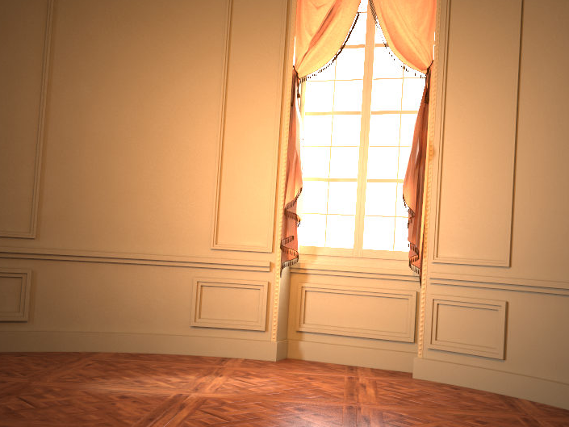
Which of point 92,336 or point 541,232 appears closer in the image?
point 541,232

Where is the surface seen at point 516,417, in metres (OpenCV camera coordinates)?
(1.51, 1.33, 4.57)

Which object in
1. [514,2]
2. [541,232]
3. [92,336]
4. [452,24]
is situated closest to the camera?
[541,232]

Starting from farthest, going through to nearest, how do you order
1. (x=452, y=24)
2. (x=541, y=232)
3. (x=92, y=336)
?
(x=92, y=336) → (x=452, y=24) → (x=541, y=232)

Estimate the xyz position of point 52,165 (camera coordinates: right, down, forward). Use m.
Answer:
(-2.02, -0.42, 6.37)

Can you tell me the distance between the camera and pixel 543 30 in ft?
17.6

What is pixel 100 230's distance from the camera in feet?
21.3

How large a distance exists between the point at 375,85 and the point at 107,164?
2.53 m

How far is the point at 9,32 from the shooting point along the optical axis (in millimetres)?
6236

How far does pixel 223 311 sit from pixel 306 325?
77cm

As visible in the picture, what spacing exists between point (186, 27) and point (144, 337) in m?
2.86

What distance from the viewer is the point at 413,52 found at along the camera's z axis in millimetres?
6119

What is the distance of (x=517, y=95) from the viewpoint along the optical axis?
18.0 feet

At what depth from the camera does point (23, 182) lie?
20.6 feet

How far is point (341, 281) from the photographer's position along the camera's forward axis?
6.52m

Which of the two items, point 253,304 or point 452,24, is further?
point 253,304

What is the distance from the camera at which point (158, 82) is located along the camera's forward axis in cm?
663

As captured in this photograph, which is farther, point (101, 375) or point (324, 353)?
point (324, 353)

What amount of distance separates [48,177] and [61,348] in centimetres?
149

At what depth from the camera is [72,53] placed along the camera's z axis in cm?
645

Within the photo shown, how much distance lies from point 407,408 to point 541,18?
3088 mm

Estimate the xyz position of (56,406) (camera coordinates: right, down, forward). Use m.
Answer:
(-1.34, 1.13, 4.26)

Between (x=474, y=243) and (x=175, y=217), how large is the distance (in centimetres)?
269
